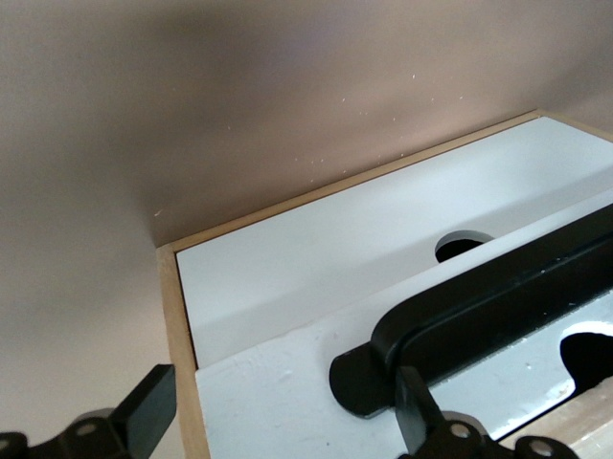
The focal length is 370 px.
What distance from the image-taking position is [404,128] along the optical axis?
0.29 meters

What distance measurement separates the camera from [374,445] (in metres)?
0.15

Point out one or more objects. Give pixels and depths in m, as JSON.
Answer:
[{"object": "plain white panel", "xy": [326, 253], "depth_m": 0.244}]

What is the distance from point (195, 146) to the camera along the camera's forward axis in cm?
22.9

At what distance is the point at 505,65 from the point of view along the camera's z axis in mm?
291

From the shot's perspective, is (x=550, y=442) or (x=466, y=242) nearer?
(x=550, y=442)

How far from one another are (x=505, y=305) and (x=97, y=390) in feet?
1.07

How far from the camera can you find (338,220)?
0.27 m

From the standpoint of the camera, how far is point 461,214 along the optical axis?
25.5 centimetres

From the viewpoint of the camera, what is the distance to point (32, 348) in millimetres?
265

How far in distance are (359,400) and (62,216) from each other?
0.20 meters

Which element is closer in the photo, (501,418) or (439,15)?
(501,418)

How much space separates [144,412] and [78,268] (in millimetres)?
160

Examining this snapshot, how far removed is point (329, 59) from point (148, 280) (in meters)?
0.20

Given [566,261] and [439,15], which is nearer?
[566,261]

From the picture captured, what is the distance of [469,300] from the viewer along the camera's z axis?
0.16m

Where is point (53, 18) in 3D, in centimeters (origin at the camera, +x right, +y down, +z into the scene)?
(-11.7, -9.8, 16.8)

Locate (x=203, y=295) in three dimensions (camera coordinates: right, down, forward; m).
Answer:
(-0.066, 0.038, 0.232)
